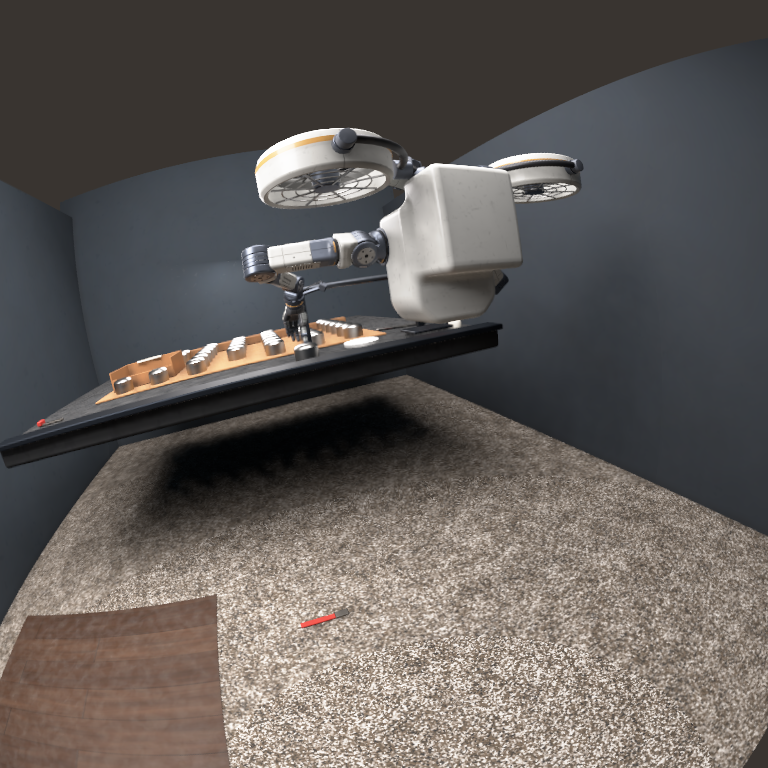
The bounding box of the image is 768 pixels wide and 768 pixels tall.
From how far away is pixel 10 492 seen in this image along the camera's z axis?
1030mm

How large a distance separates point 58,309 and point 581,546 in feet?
11.512

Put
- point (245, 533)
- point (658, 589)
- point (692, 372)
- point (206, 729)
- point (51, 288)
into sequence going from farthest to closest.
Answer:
point (51, 288) > point (245, 533) > point (692, 372) > point (658, 589) > point (206, 729)

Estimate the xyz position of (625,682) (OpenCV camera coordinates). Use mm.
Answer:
(590, 730, 496)

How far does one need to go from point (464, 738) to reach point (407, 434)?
5.801ft

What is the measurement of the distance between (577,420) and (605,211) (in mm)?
1016

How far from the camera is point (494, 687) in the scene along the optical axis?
2.011ft

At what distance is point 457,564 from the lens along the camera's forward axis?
108.2 cm

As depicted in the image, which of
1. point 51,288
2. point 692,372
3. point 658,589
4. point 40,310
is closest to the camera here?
point 658,589

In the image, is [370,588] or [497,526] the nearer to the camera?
[370,588]

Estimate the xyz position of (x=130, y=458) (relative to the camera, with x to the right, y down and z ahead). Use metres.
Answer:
(-2.086, 0.613, 2.350)

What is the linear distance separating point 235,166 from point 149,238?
990 mm

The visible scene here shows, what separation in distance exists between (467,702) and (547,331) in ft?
5.375

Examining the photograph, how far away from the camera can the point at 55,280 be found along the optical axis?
182.5 centimetres

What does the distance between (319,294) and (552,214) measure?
2.179 metres

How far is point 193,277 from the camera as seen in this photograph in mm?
2653

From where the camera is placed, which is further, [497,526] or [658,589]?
[497,526]

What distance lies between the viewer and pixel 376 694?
2.126ft

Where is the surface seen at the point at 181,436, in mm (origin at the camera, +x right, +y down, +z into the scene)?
(-1769, 459, 2723)

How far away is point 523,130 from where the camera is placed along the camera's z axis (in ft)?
4.480

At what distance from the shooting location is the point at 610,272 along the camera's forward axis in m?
1.227

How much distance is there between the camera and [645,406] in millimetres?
1207

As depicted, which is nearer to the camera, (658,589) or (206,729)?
(206,729)
